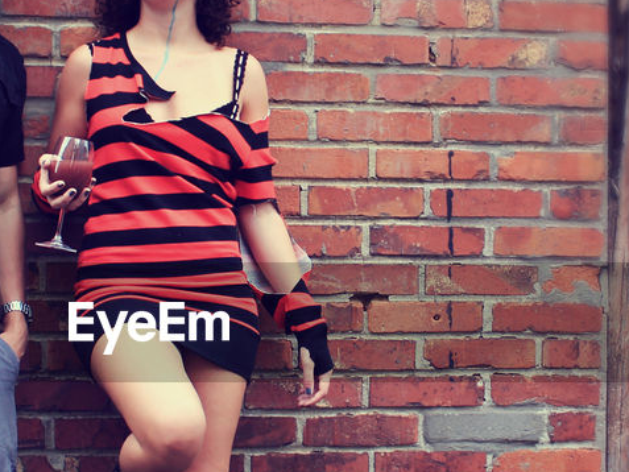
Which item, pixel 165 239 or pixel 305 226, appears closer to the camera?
pixel 165 239

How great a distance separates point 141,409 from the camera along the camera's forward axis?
6.92ft

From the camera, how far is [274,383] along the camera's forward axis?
2.56 meters

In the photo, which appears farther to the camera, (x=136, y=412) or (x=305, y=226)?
(x=305, y=226)

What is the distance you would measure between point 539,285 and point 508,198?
0.82 ft

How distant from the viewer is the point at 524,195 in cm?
266

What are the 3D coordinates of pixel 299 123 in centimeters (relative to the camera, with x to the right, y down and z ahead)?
(-4, -29, 260)

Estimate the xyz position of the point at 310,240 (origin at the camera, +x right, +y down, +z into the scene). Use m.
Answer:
(-0.01, 0.02, 2.58)

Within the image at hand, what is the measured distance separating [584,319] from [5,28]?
1.70m

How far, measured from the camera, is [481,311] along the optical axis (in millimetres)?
2632

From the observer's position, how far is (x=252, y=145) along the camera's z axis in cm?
234

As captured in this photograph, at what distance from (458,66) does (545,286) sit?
63 centimetres

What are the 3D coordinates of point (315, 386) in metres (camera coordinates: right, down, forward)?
(0.00, 0.37, 2.34)

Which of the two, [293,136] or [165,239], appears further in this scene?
[293,136]

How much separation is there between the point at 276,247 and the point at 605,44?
107 cm

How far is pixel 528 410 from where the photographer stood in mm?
2638

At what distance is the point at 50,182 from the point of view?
219 centimetres

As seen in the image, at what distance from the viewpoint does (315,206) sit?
2594mm

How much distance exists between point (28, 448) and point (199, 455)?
557 mm

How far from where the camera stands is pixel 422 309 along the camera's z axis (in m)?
2.61

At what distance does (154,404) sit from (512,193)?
1139mm
